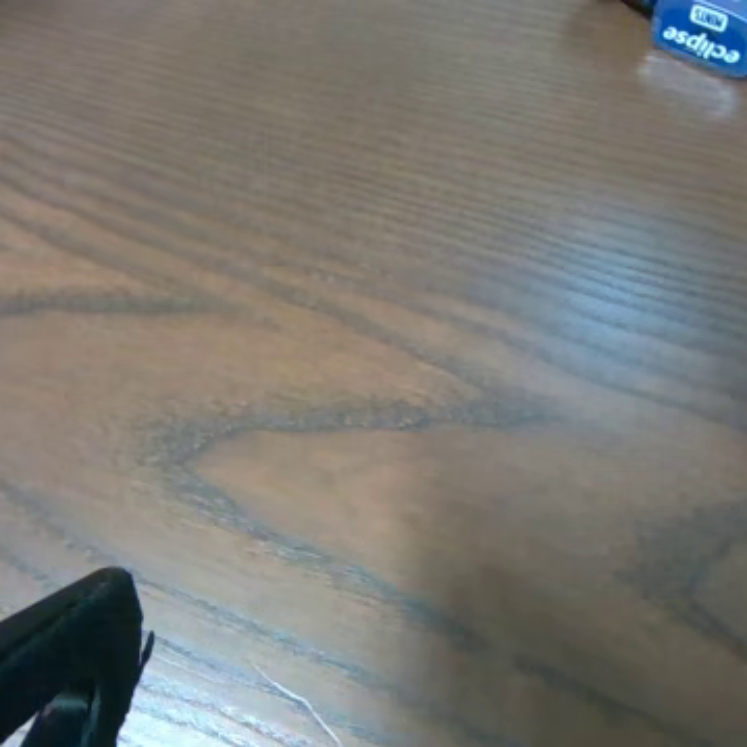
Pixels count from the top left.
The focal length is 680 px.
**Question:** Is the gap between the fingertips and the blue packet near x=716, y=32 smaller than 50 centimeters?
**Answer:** yes

